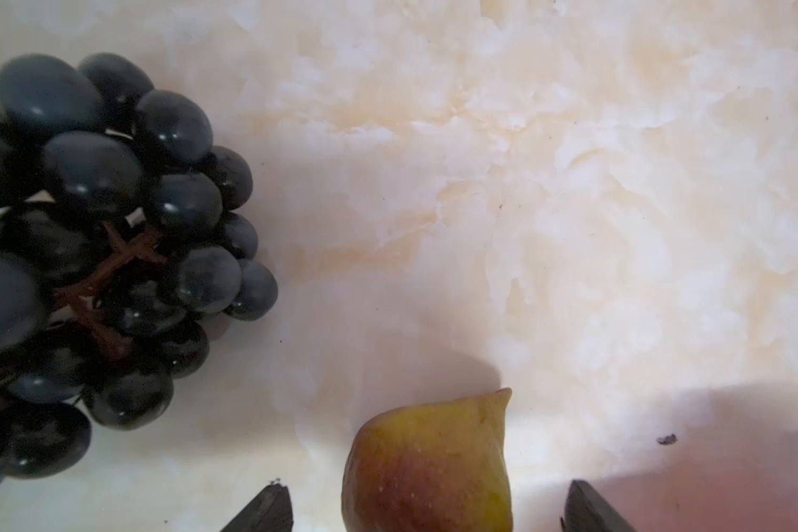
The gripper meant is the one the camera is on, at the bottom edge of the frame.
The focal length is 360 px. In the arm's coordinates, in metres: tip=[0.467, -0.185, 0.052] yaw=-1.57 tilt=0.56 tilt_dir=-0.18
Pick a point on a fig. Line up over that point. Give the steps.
Fig: at (433, 439)
Going straight down, the gripper lands at: (422, 505)
Gap right in the picture ~ 0.002 m
Gap up in the picture ~ 0.017 m
Picture right, in the arm's axes = (cos(yaw), sin(yaw)) = (cos(-1.57), sin(-1.57)) = (0.001, -1.000)
Picture up, in the arm's axes = (-sin(yaw), cos(yaw)) = (1.000, 0.001)
Move = gap right * picture right + gap up * picture up = 0.002 * (0.001, -1.000) + 0.017 * (1.000, 0.001) = (0.017, -0.002) m
New position = tip + move = (0.467, -0.185) + (0.017, -0.002) = (0.484, -0.187) m
Distance to move = sqrt(0.017**2 + (-0.002)**2) = 0.017 m
Lined up to begin with (within 0.02 m)? 0.017 < 0.02, so yes
